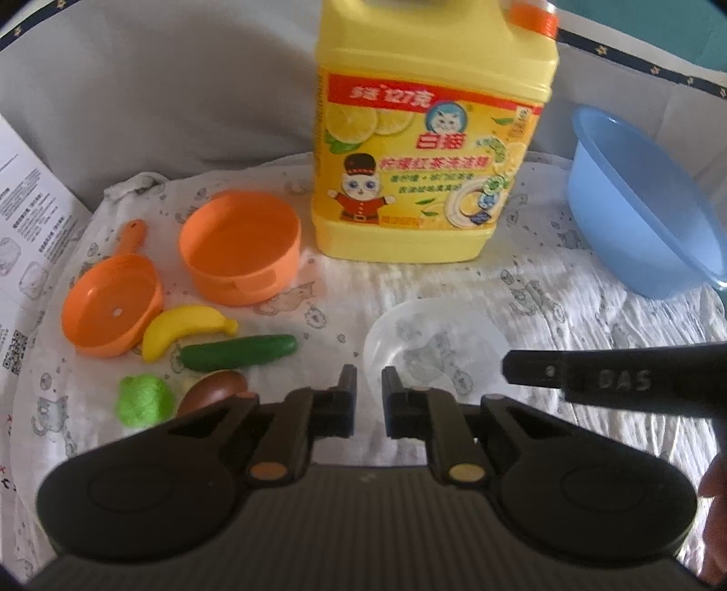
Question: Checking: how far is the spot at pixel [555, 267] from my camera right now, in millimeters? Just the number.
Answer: 276

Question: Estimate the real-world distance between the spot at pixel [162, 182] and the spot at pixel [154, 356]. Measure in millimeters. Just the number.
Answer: 231

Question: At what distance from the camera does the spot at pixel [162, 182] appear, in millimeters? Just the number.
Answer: 316

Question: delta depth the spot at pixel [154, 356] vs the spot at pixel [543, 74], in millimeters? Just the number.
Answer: 32

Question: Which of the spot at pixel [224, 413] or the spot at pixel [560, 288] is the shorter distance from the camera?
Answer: spot at pixel [224, 413]

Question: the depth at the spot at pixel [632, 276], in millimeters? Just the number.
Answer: 265

